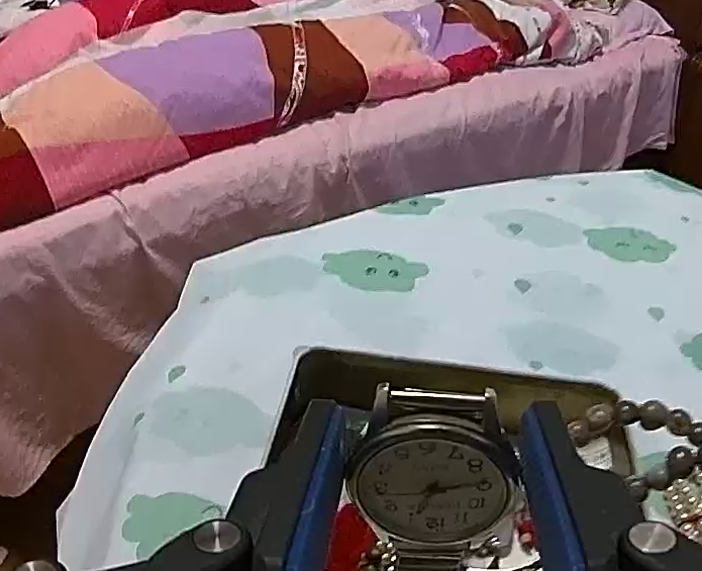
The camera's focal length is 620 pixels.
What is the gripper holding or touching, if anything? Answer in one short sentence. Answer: The gripper's jaws are on either side of a silver wristwatch.
Let me know the depth of pixel <236, 44>. Use cm. A rough figure will do. Digits only. Answer: 91
What's the range from the camera to the silver wristwatch @ <431, 483>? Use cm. A rough figure will do. Digits only. Answer: 11
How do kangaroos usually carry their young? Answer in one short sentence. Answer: Mother kangaroos carry their young in a pouch on their belly.
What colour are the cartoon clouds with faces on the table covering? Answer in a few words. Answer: Light green
which of pixel <385, 337> and pixel <659, 100> does the camera see from farther away Answer: pixel <659, 100>
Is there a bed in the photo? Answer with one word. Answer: Yes
